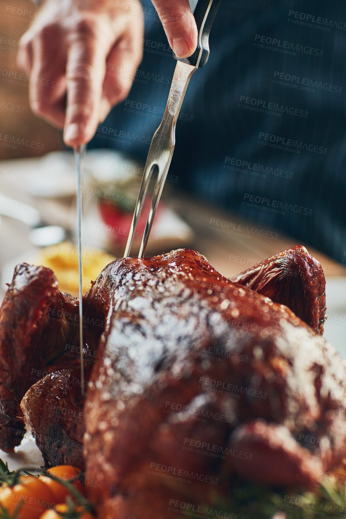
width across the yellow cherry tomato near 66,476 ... 1 inch
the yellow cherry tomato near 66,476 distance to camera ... 17 inches
